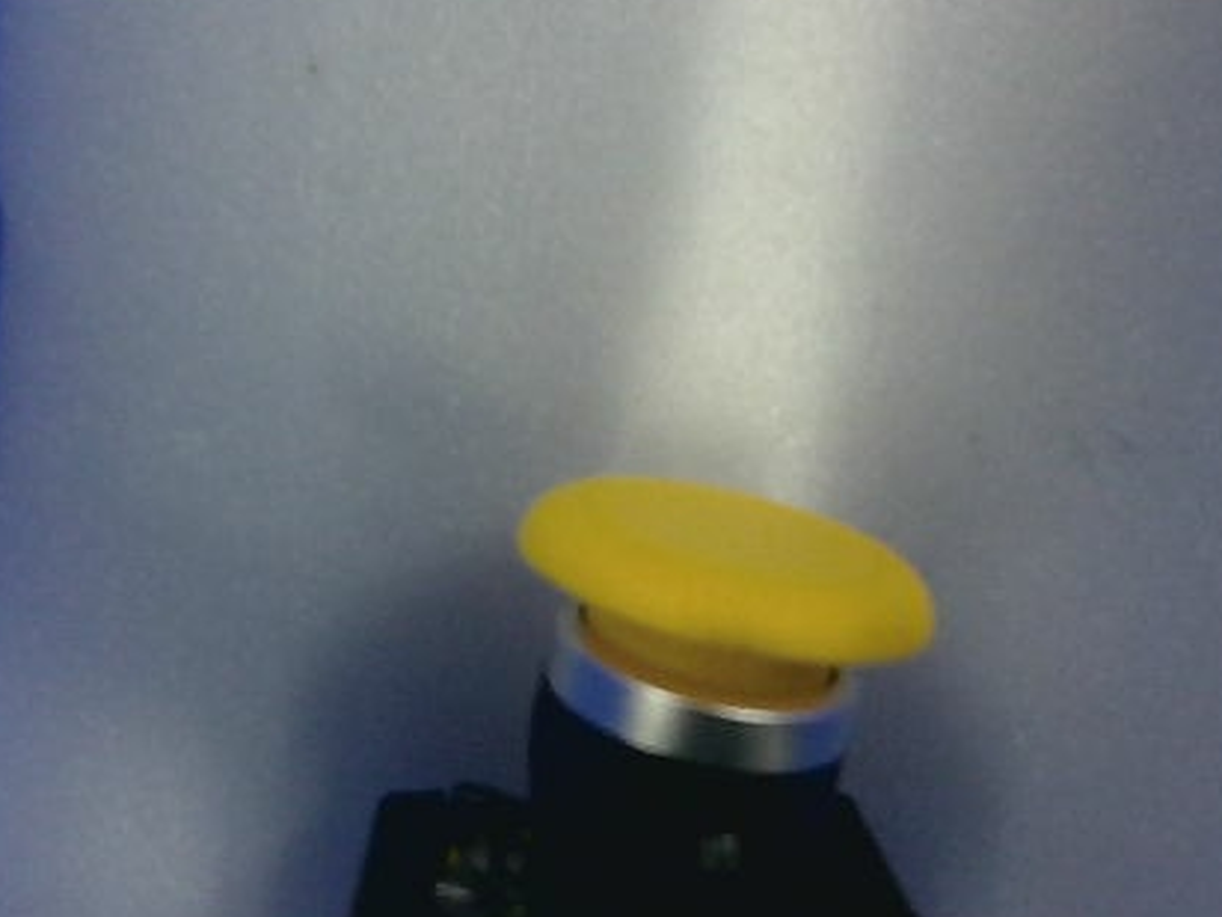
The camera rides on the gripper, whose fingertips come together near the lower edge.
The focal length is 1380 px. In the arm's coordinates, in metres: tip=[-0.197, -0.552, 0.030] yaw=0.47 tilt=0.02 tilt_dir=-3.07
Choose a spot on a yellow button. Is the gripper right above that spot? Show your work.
Yellow button: at (722, 574)
Where the gripper would land: (614, 879)
Offset right in the picture ~ 0.011 m
Offset up in the picture ~ 0.040 m
Picture right, in the arm's axes = (cos(yaw), sin(yaw)) = (cos(0.47), sin(0.47)) = (0.892, 0.453)
Picture up, in the arm's axes = (-sin(yaw), cos(yaw)) = (-0.453, 0.892)
Move = offset right * picture right + offset up * picture up = 0.011 * (0.892, 0.453) + 0.040 * (-0.453, 0.892) = (-0.008, 0.041) m
Target = tip + move = (-0.197, -0.552) + (-0.008, 0.041) = (-0.205, -0.511) m
Length of the move = sqrt((-0.008)**2 + 0.041**2) = 0.042 m
Lined up (within 0.02 m)? 0.042 >= 0.02, so no
